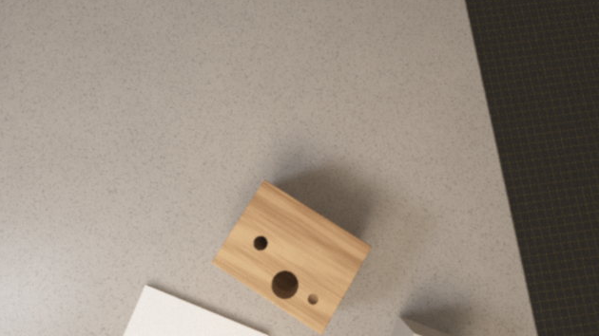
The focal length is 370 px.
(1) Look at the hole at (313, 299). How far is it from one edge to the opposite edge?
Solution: 7 mm
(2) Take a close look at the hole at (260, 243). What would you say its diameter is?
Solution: 10 mm
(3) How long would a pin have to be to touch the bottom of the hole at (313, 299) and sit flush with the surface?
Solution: 5 mm
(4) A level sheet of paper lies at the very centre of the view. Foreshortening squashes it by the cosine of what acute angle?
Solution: 6 degrees
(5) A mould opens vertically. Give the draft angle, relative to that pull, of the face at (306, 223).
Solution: 90 degrees
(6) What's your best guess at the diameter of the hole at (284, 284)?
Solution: 19 mm
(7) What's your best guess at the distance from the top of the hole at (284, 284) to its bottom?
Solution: 31 mm
